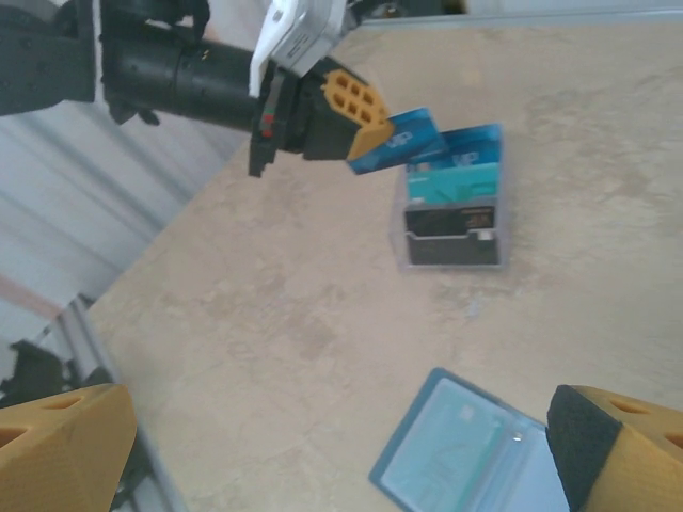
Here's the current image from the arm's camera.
**Question:** How far away does the spot at pixel x=181, y=392 sit from the point where this was shot? Tell me briefly.
**Answer:** 0.481 meters.

**Question:** For this photo, is the spot at pixel x=280, y=275 or the spot at pixel x=76, y=35 closer to the camera? Answer in a sentence.
**Answer:** The spot at pixel x=76, y=35 sits closer.

**Question:** How far does the spot at pixel x=604, y=399 lie from the point of view of this shot? Answer in a sentence.
**Answer:** The spot at pixel x=604, y=399 sits about 0.082 meters away.

**Question:** What distance is the spot at pixel x=446, y=187 from the camera at? Tell me briefly.
**Answer:** Approximately 0.402 meters.

**Question:** How much distance separates the camera from the spot at pixel x=404, y=176? Answer in a sentence.
**Answer:** I'd estimate 0.429 meters.

**Question:** Estimate the distance between the camera and the spot at pixel x=305, y=255. Tell me briefly.
**Answer:** 0.514 meters or so.

